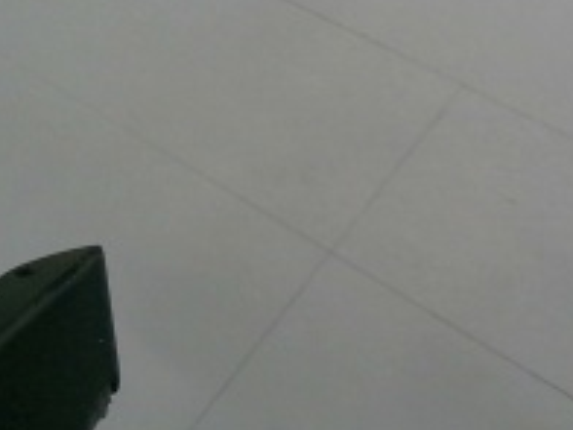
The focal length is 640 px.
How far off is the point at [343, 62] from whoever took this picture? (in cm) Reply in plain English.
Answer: The point at [343, 62] has a depth from the camera of 26.2 cm.
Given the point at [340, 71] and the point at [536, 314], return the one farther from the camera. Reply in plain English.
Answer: As for the point at [340, 71] and the point at [536, 314], the farther away is the point at [340, 71].
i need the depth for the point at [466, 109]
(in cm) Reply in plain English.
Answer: Judging by eye, the point at [466, 109] is 24.4 cm from the camera.
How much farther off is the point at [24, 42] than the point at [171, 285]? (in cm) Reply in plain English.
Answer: The distance from the camera to the point at [24, 42] exceeds that to the point at [171, 285] by 6.5 cm.
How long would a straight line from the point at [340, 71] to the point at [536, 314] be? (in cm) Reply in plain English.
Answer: As the crow flies, the point at [340, 71] to the point at [536, 314] is 12.4 cm.
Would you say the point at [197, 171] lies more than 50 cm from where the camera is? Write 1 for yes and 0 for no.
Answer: 0
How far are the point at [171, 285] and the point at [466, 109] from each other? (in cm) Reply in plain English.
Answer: The segment joining the point at [171, 285] and the point at [466, 109] has a length of 12.9 cm.
